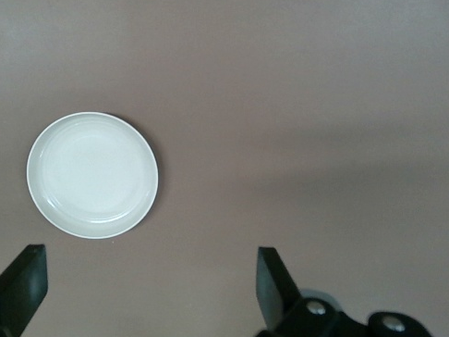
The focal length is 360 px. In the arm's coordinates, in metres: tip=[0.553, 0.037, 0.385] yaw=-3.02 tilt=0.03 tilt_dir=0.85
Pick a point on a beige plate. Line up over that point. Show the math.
Beige plate: at (91, 175)
Going straight down, the gripper lands at: (174, 129)
Offset right in the image: about -0.131 m
Offset up in the image: about -0.071 m
Image right, in the arm's axes = (cos(yaw), sin(yaw)) = (cos(-3.02), sin(-3.02)) = (-0.993, -0.121)
Image up, in the arm's axes = (-sin(yaw), cos(yaw)) = (0.121, -0.993)
Move = offset right * image right + offset up * image up = -0.131 * (-0.993, -0.121) + (-0.071) * (0.121, -0.993) = (0.121, 0.086) m
Goal = tip + move = (0.553, 0.037) + (0.121, 0.086) = (0.674, 0.123) m
Distance to move = sqrt(0.121^2 + 0.086^2) = 0.148 m
Already lined up (within 0.02 m)? 0.148 >= 0.02, so no
